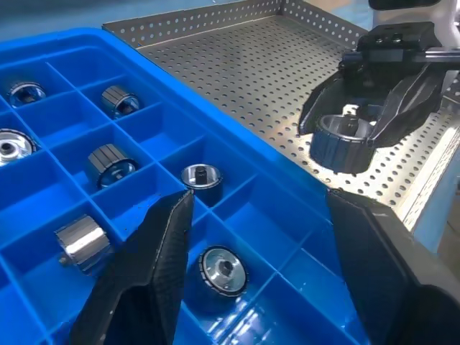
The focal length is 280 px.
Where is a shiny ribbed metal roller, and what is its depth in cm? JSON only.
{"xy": [83, 241], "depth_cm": 15.4}
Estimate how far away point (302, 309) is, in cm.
15.6
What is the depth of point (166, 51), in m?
0.399
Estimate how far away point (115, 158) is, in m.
0.197
